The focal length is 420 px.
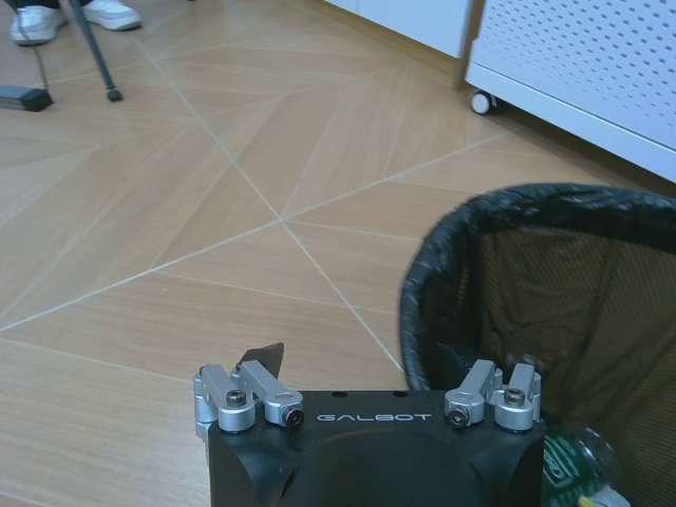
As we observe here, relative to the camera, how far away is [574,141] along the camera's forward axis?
0.791m

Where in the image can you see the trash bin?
[548,307]

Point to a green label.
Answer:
[576,465]

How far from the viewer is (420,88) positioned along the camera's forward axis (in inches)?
37.31

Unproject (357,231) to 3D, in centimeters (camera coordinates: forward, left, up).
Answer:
(62.9, -2.7, 4.3)

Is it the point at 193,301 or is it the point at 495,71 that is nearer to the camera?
the point at 193,301

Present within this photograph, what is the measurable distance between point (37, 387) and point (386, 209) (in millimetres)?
511

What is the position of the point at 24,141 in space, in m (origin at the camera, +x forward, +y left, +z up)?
(0.875, 0.666, 0.253)

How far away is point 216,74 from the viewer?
1046 millimetres

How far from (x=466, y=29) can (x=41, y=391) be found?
960 mm

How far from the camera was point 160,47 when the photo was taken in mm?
1217

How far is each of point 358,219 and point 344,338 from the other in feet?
0.712

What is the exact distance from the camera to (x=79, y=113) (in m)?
0.951

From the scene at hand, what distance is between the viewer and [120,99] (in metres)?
0.991

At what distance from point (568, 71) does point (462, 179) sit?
248mm

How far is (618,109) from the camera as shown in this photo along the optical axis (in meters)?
0.646

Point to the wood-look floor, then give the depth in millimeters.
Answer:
(158,232), 648 millimeters

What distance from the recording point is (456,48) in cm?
91.0

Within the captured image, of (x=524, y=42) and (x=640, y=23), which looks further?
(x=524, y=42)

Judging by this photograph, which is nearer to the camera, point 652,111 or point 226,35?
point 652,111
